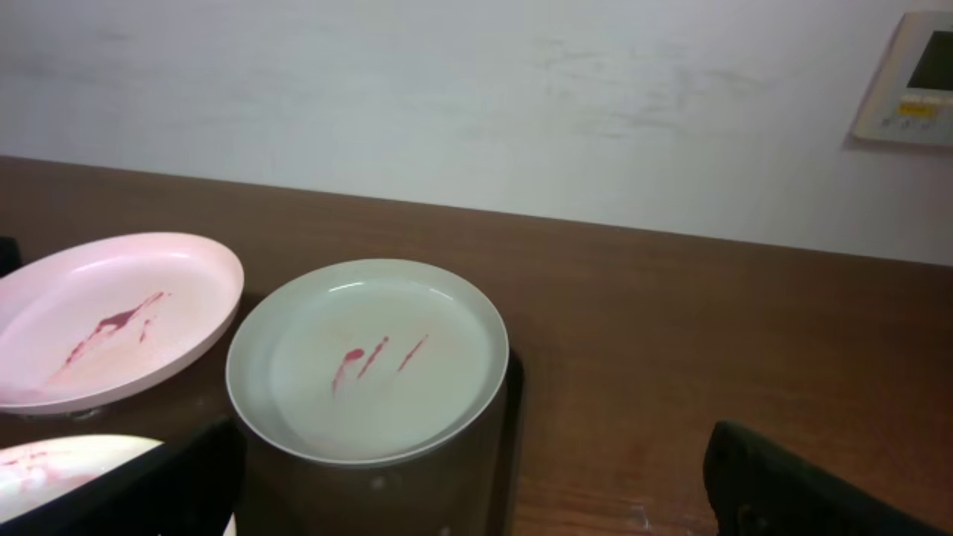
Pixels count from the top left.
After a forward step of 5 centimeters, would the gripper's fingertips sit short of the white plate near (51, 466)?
Yes

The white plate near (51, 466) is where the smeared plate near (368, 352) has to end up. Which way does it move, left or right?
Left

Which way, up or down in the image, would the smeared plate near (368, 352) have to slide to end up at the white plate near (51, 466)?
Down

